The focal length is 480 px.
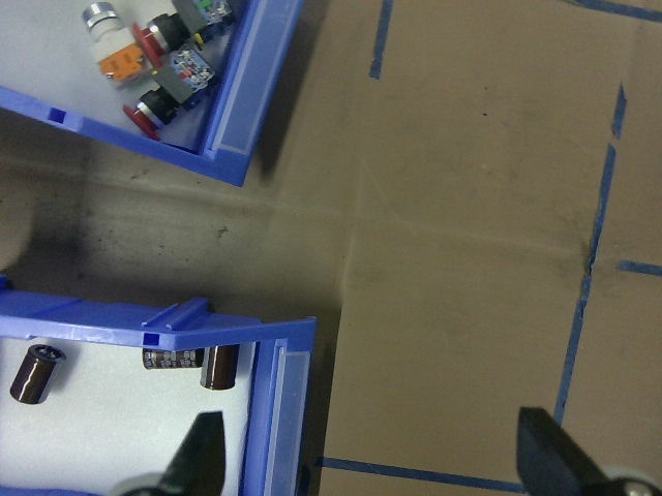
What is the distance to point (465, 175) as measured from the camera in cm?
45.5

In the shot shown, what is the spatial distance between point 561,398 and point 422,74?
0.343 m

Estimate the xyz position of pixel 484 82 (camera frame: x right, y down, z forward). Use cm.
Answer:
(14.1, -15.6, 45.0)

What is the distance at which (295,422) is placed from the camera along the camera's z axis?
15.40 inches

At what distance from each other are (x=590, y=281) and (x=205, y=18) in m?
0.430

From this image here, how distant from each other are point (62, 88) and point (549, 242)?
47.2 centimetres

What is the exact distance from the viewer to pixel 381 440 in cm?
47.0

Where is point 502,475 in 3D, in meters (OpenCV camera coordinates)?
(0.167, 0.228, 0.476)

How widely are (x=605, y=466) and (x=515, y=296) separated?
0.656ft

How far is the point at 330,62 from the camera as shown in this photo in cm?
44.5

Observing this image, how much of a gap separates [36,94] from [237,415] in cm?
34.0

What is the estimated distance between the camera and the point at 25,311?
0.343m

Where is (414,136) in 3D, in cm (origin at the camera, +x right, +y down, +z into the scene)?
(7.5, -10.4, 45.2)

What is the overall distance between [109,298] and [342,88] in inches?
11.65

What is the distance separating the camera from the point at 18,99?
1.146 feet

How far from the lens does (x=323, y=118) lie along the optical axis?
1.469ft

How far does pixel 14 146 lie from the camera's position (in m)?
0.440

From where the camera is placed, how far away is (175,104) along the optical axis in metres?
0.414
